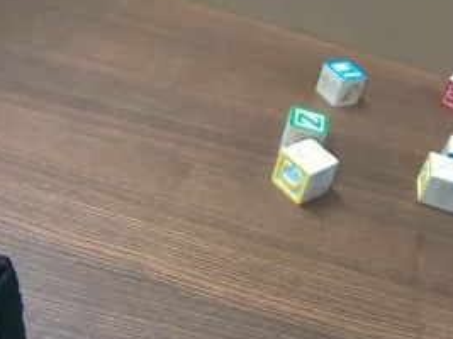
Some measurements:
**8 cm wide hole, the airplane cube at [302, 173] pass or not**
Yes.

